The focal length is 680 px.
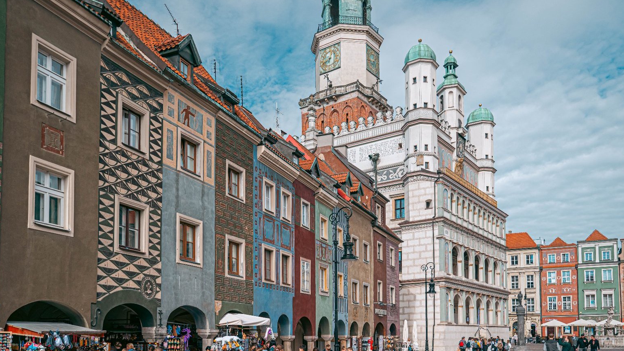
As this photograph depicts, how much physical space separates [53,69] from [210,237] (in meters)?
8.80

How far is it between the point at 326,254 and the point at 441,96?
45.7m

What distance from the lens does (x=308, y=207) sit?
110 feet

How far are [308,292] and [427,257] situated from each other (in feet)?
99.7

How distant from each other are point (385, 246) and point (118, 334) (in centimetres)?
2869

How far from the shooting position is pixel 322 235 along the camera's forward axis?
35457 mm

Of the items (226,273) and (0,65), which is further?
(226,273)

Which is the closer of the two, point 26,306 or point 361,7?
point 26,306

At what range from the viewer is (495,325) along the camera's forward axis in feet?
242

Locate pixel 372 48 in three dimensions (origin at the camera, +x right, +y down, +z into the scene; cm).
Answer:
(647, -1358, 7284)

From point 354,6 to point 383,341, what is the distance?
137 feet

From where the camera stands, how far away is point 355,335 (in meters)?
39.7

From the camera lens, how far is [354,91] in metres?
68.9

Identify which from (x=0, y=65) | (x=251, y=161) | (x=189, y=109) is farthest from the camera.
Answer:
(x=251, y=161)

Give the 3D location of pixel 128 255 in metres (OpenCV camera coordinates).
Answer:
(-4.88, 2.13, 17.89)

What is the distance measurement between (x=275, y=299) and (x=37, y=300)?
47.9 ft

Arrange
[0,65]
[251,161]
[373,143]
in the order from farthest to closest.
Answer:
[373,143] → [251,161] → [0,65]

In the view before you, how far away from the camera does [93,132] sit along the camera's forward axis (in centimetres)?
1671

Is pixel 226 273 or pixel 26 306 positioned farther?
pixel 226 273

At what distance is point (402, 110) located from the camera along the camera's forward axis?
65.3 metres

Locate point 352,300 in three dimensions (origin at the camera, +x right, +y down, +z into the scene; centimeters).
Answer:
(234, 716, 3878)

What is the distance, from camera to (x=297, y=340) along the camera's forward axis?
1355 inches

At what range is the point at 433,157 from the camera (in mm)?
61294
